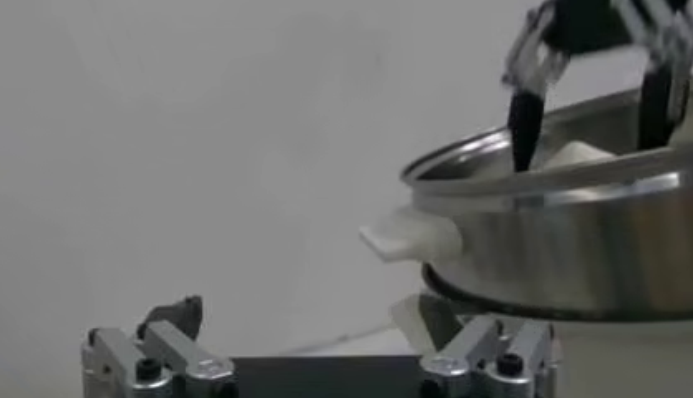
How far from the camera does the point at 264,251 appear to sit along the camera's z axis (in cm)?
67.3

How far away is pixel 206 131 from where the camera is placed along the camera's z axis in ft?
2.097

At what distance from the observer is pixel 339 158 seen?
67.0 centimetres

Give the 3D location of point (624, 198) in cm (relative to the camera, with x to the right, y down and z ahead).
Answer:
(11.5, -0.1, 24.2)

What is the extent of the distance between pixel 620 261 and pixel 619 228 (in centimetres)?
1.5

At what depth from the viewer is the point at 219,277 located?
0.669 meters

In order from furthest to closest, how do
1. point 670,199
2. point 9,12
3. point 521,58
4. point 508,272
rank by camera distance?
point 9,12 > point 521,58 > point 508,272 > point 670,199

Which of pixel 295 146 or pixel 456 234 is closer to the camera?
pixel 456 234

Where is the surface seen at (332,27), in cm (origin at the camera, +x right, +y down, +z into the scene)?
(-1.8, -20.4, 64.4)

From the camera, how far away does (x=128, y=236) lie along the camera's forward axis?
2.111 ft

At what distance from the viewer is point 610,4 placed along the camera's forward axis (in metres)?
0.342

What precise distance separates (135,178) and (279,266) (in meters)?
0.207

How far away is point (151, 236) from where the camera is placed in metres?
0.648

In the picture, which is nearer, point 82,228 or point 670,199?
point 670,199

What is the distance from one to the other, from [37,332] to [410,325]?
521 millimetres

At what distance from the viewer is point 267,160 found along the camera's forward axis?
656mm

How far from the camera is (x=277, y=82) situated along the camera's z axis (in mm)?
644

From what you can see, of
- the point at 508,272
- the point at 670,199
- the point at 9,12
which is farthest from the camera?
the point at 9,12

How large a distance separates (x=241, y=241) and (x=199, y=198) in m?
0.074

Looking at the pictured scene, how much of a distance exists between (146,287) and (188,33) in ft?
1.027

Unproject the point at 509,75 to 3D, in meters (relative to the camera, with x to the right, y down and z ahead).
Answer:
(0.114, -0.088, 0.398)

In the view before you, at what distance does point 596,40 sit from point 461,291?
0.587 ft

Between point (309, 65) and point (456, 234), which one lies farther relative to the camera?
point (309, 65)
